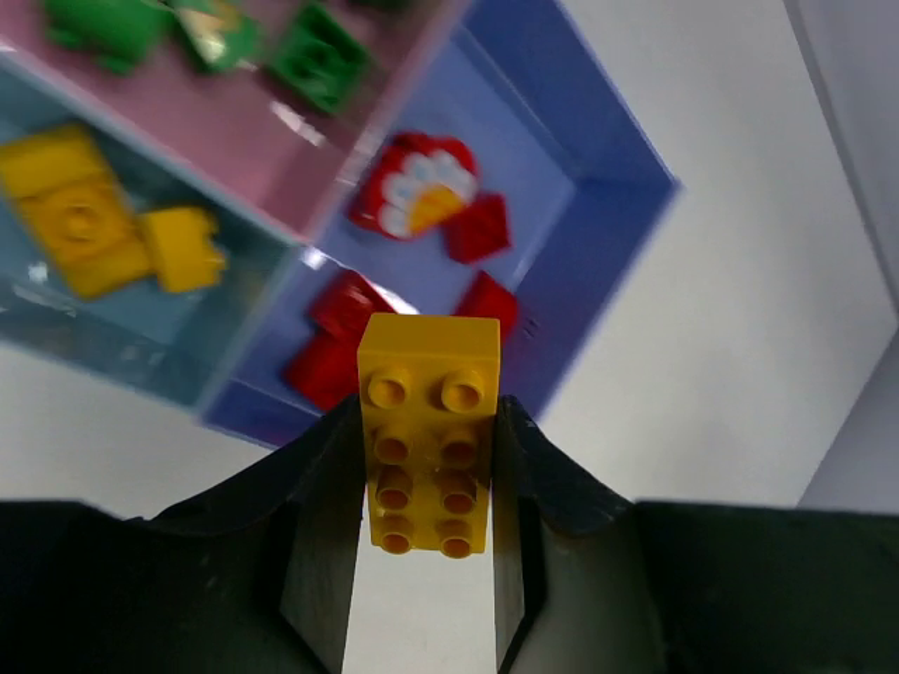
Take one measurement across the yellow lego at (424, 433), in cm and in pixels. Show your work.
Real size ≈ 6.2 cm
Endpoints: (419, 547), (431, 316)
Size in the image = √((431 - 419)² + (547 - 316)²) = 231 px
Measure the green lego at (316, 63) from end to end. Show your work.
Real size ≈ 3.3 cm
Endpoints: (295, 90), (343, 30)
Size in the image = √((343 - 295)² + (90 - 30)²) = 77 px
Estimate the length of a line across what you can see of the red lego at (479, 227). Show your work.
Real size ≈ 3.6 cm
Endpoints: (446, 241), (506, 217)
Size in the image = √((506 - 446)² + (241 - 217)²) = 65 px
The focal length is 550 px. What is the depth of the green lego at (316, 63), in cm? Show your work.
Distance = focal length × real size / size in the image = 550 × 3.3 / 77 = 23.6 cm
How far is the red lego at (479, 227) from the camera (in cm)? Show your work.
Distance = focal length × real size / size in the image = 550 × 3.6 / 65 = 30.5 cm
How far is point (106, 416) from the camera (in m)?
0.248
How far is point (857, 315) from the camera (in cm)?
70.8
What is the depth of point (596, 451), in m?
0.474
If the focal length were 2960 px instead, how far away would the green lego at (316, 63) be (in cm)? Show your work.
Distance = focal length × real size / size in the image = 2960 × 3.3 / 77 = 126.9 cm
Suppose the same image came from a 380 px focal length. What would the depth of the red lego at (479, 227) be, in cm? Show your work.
Distance = focal length × real size / size in the image = 380 × 3.6 / 65 = 21.0 cm
